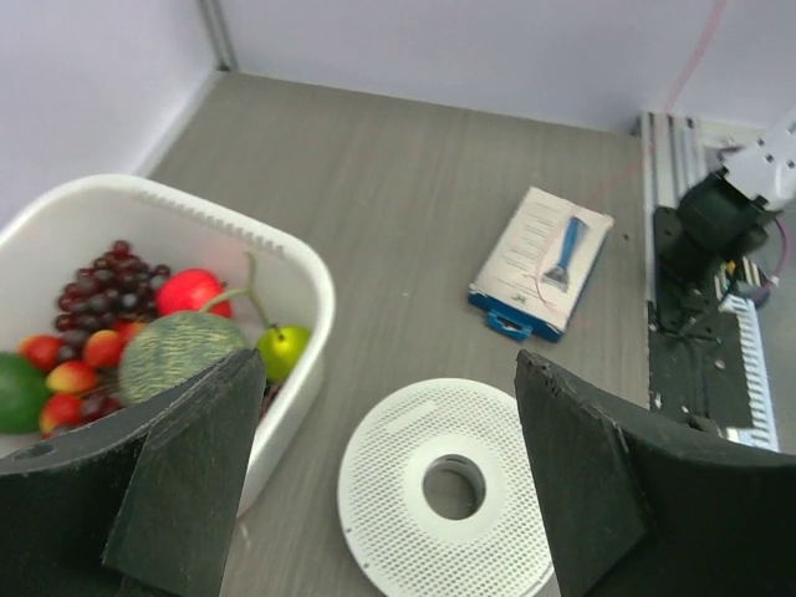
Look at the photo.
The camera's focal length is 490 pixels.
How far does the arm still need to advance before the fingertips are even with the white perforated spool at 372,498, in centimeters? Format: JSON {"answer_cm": 5.4}
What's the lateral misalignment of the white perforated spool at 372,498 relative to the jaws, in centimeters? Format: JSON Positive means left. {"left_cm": 1.9}
